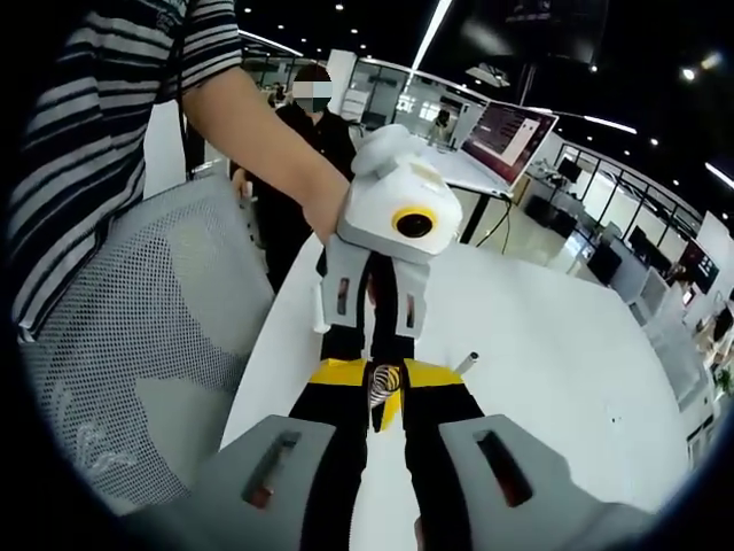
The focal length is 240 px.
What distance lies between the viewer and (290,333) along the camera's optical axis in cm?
27.7

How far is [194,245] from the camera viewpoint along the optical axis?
183mm

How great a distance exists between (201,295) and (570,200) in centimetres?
544.9

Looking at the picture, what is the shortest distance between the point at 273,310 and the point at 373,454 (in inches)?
8.41

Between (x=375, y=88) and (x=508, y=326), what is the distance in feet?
17.88

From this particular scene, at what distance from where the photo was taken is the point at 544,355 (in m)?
0.36

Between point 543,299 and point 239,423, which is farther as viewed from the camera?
point 543,299

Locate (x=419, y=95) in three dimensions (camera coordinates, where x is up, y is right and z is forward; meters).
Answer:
(3.602, 0.905, 4.260)

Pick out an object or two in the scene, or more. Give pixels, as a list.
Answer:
- spring [387, 387]

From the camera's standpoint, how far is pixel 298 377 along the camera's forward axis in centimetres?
23.3

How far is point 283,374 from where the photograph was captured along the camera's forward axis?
0.23 m

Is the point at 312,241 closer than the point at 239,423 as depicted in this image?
No

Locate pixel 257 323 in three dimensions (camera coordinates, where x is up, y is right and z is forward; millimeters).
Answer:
(-74, -150, 273)

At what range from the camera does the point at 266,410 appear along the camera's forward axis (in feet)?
0.62

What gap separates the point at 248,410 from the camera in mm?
180

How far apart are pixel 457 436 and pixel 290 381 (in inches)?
8.69

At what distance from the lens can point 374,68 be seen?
3.94 m

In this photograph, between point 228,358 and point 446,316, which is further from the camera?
point 446,316
